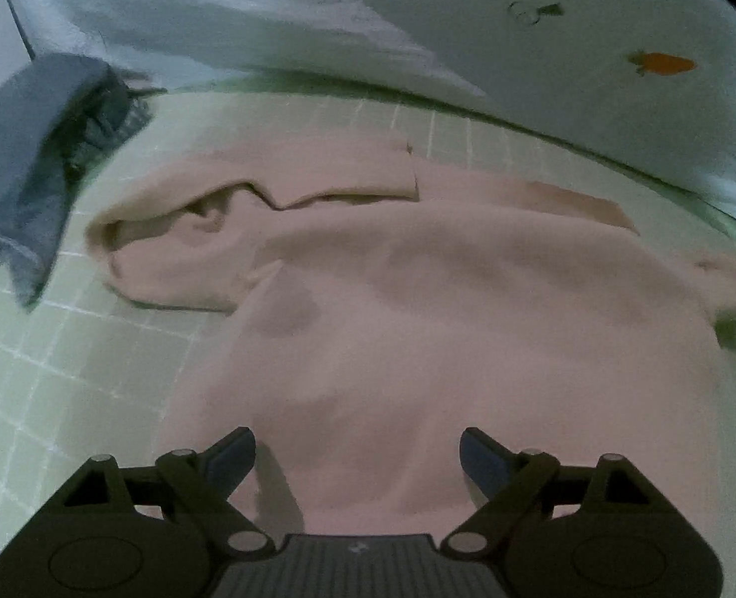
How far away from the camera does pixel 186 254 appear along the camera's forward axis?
0.231 meters

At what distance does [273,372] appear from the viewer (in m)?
0.182

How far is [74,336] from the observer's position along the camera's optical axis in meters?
0.197

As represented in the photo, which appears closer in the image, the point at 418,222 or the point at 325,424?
the point at 325,424

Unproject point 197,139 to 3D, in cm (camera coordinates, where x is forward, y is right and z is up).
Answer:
(32.3, -16.7, 16.4)

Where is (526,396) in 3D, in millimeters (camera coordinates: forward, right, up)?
(188, 88, -51)

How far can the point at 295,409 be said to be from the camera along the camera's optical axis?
0.173 meters

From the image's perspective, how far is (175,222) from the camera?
0.232 meters

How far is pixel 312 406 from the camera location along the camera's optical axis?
17.4 cm

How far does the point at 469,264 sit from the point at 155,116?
40.2 centimetres

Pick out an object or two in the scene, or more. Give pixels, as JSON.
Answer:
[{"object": "crumpled blue-grey cloth", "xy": [34, 182]}, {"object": "small orange carrot", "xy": [665, 65]}]

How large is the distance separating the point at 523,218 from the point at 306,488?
20.2cm

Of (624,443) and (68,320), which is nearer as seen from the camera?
(624,443)

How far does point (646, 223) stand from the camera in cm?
30.5

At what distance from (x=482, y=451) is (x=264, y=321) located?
0.130m

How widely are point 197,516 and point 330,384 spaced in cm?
12.1

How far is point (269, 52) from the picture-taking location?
0.342 m
